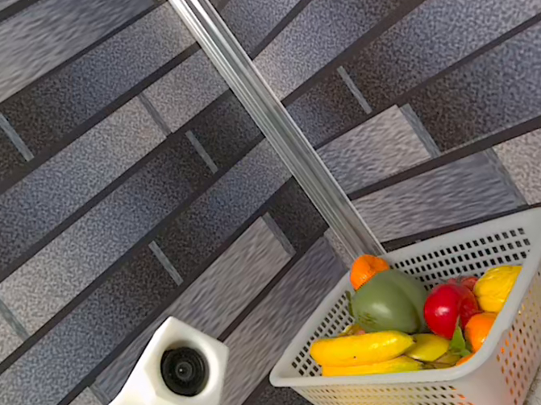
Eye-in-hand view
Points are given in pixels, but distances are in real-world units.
The distance of pixel <158, 32> from pixel <105, 153> is about 21 centimeters.
Ranking pixel <158, 32> and pixel <529, 322> by depth, the farther comes out as pixel <158, 32>.
Between pixel <476, 46> and pixel <135, 174>, the nearer to the camera turns out to be pixel <476, 46>.
The distance from pixel <476, 46> to pixel <529, 322> is 29 centimeters.
Between pixel <135, 174> and pixel <211, 284>, the distance is 19 centimeters.
The distance from the camera to pixel <105, 153> is 76 centimeters.
Relative to the camera, pixel <211, 284> sits at a depth of 80 centimeters.
